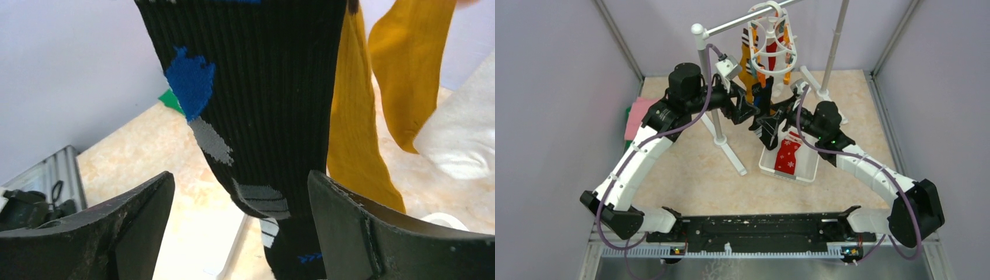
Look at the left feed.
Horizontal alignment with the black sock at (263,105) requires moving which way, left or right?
right
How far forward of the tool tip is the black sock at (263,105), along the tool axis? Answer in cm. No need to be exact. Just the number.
1
